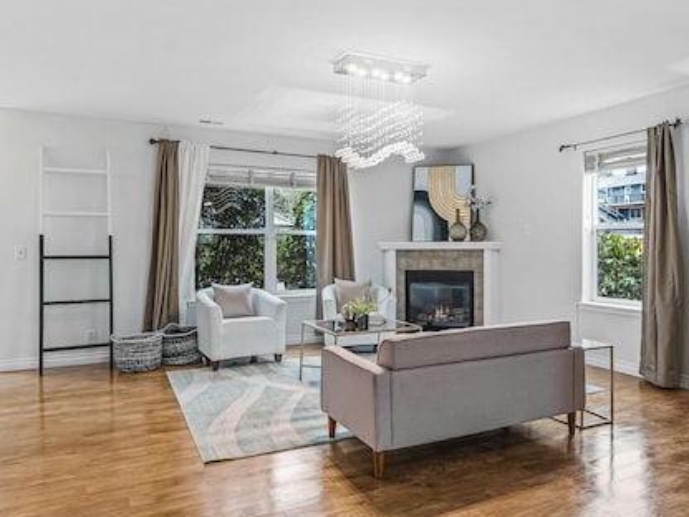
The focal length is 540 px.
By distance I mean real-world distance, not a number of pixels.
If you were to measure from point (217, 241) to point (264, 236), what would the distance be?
1.78ft

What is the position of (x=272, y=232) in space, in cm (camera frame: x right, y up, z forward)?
(-86, 32, 669)

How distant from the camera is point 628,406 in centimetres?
388

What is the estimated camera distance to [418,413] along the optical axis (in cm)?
284

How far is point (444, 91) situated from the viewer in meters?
4.58

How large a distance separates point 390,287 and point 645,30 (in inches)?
168

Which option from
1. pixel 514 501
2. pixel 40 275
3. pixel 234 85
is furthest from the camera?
pixel 40 275

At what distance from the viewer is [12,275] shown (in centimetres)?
568

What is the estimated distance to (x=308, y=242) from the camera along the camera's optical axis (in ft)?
22.6

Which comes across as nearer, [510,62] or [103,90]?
[510,62]

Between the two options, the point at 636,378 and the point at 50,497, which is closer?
the point at 50,497

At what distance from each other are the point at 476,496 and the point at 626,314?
306cm

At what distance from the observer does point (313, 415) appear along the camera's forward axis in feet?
12.8

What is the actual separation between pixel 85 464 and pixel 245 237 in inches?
145

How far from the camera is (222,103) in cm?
514

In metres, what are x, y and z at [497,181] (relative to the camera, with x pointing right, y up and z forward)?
(1.89, 0.95, 6.49)

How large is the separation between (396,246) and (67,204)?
3.63 m

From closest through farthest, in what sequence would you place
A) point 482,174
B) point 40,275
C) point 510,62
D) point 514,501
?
point 514,501
point 510,62
point 40,275
point 482,174

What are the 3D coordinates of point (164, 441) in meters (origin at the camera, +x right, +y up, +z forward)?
(-1.10, -1.13, 3.52)

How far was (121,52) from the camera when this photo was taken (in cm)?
382

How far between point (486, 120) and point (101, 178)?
4106 mm

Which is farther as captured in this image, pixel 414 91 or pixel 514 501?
pixel 414 91

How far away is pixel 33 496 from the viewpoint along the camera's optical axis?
2.83 metres
